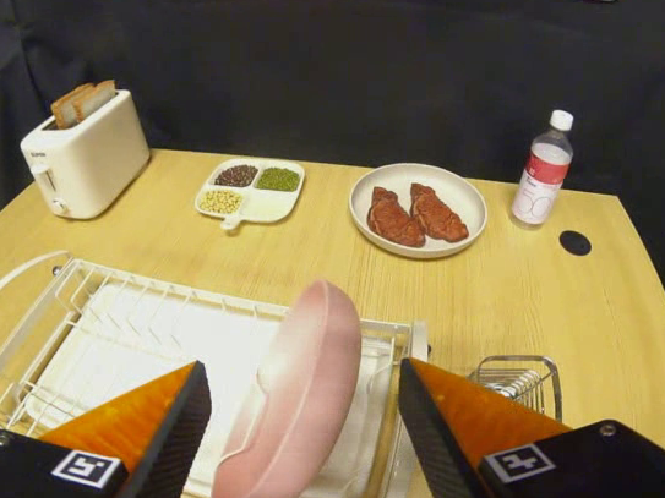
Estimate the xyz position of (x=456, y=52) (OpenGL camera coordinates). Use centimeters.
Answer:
(18.8, 32.2, -49.9)

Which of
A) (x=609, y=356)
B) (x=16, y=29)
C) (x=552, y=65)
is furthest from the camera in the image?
(x=16, y=29)

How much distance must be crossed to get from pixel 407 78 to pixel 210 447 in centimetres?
59.8

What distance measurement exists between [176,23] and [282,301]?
55.4 centimetres

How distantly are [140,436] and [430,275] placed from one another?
0.41 m

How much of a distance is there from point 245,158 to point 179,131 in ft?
0.64

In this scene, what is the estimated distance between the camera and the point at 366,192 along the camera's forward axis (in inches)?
22.21

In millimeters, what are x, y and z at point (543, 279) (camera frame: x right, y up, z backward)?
(268, -51, -462)

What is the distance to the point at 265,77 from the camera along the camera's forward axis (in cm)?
59.8

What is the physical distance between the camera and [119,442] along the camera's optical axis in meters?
0.09

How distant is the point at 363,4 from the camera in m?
0.47

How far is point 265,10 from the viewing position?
50.4 cm

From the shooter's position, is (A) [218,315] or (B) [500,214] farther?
(B) [500,214]

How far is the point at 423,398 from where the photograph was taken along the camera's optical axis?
0.12 m

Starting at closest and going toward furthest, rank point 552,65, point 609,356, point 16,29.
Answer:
1. point 609,356
2. point 552,65
3. point 16,29

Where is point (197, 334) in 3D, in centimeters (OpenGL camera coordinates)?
(-13.6, -10.4, -39.0)

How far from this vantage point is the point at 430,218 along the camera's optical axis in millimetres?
520

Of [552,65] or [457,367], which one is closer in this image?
[457,367]

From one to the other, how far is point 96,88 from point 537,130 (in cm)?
71.1

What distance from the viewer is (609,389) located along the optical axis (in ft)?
1.12

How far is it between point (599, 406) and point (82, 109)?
2.616ft

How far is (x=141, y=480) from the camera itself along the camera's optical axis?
7.2 centimetres
